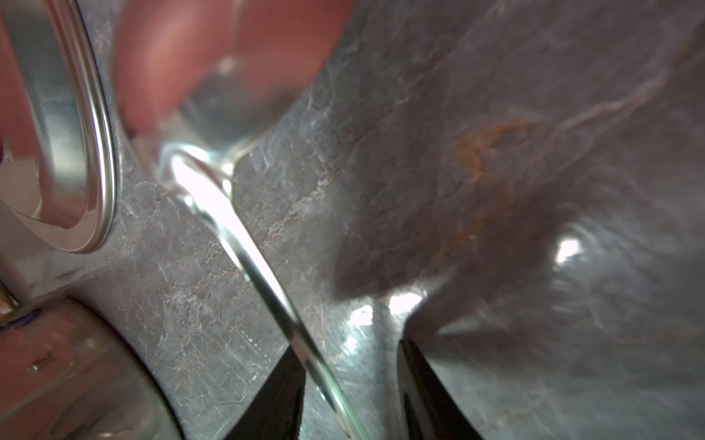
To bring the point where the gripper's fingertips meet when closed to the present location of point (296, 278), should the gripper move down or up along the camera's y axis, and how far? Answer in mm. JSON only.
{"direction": "up", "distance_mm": 24}

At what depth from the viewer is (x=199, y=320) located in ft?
0.53

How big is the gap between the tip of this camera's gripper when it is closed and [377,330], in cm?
1.5

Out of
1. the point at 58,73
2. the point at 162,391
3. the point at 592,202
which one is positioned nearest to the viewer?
the point at 592,202

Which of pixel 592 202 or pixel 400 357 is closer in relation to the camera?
pixel 592 202

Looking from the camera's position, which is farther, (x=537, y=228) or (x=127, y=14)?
(x=127, y=14)

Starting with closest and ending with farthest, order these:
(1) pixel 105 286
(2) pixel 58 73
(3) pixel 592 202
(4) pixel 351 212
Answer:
(3) pixel 592 202, (4) pixel 351 212, (2) pixel 58 73, (1) pixel 105 286

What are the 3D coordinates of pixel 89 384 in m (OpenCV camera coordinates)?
(-0.212, 0.130, 0.202)

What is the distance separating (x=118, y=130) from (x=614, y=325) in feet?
0.72

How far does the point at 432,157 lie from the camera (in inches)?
2.87

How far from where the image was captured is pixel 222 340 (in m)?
0.16

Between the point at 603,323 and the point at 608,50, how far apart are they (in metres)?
0.07

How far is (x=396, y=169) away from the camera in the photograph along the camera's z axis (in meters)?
0.08

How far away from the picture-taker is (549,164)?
6.2cm

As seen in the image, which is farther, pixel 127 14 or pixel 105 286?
pixel 105 286

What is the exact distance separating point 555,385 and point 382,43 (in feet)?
0.37

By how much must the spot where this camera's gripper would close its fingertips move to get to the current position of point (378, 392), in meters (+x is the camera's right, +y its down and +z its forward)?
(0.013, 0.026, 0.019)

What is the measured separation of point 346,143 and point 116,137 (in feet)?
0.45

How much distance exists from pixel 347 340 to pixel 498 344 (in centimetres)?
6.0

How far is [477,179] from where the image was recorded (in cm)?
7.0

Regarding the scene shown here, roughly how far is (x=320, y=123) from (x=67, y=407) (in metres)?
0.28

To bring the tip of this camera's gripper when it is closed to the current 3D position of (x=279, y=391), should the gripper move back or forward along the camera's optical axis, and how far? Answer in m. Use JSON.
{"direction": "back", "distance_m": 0.026}

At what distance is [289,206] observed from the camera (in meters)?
0.10

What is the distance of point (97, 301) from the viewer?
228mm

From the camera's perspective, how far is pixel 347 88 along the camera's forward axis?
77 millimetres

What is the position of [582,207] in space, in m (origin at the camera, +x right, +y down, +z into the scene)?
(0.059, -0.002, 0.062)

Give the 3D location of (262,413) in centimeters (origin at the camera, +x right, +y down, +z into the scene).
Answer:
(-2.1, 4.6, 6.2)
